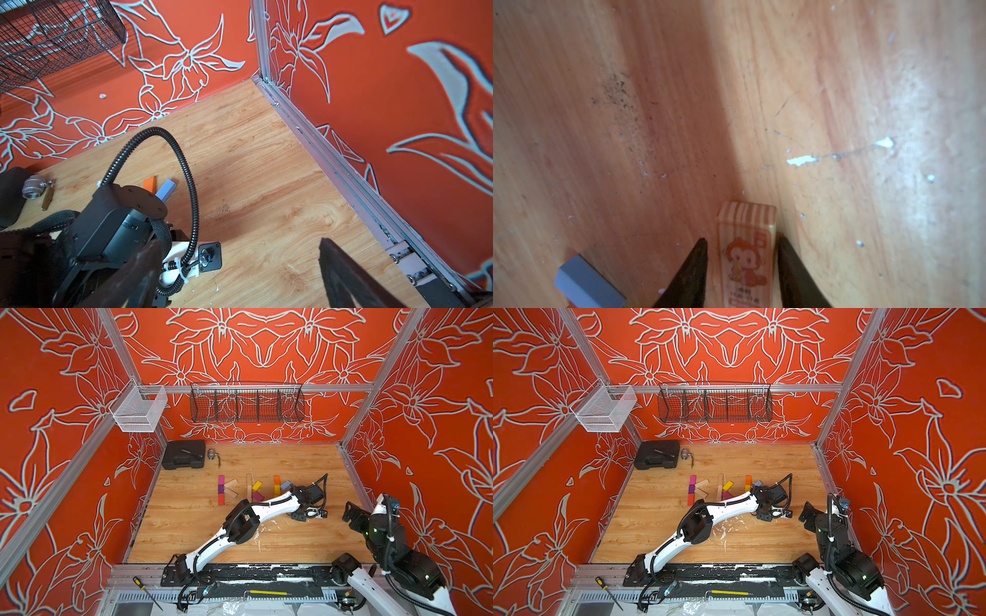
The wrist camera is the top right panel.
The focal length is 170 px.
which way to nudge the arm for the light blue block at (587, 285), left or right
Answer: left
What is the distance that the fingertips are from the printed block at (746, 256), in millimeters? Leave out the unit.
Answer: 14
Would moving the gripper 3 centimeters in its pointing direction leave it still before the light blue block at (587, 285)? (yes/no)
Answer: No
